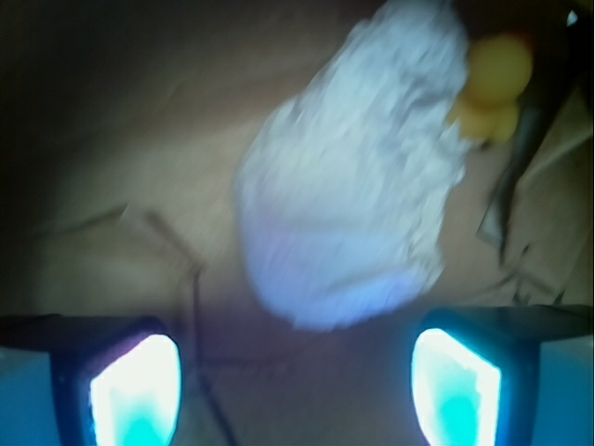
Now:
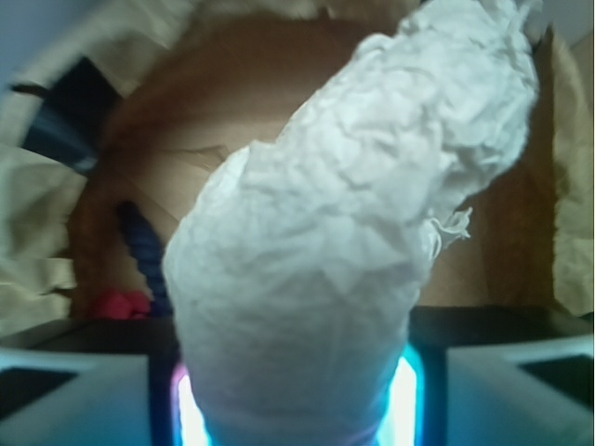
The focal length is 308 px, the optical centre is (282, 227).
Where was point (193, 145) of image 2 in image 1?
[72, 210]
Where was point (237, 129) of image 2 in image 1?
[156, 158]
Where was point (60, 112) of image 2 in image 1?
out of view
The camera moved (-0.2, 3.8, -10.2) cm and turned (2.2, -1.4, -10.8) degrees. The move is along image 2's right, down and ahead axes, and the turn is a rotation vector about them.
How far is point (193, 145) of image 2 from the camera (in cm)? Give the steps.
In image 1: (72, 210)
Lens distortion: too large to triangulate
Estimated depth ≈ 19.0 cm
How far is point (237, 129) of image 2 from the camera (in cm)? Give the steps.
In image 1: (156, 158)
Lens distortion: small
With the camera's turn undone = (156, 158) rotated by (-2.2, 1.4, 10.8) degrees = (179, 150)
Shift in x = 179 - 237 = -58 px
Pixels from centre = 179 - 282 = -103 px
Depth = (focal length × move right - pixels from centre × move ahead) / shift = (308 × (-0.2) - (-103) × (-10.2)) / (-58) = (-61.6 - 1050.6) / (-58) = -1112.2 / (-58) = 19.2 cm
